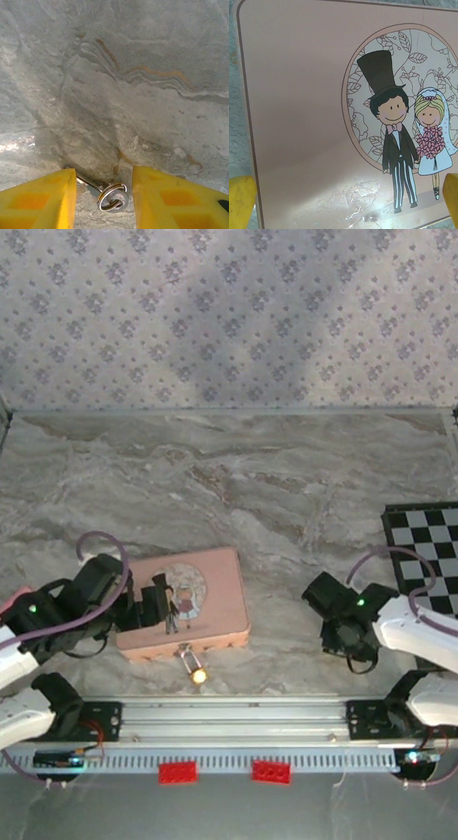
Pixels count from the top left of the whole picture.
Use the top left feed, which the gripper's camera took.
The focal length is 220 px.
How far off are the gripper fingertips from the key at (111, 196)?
14 mm
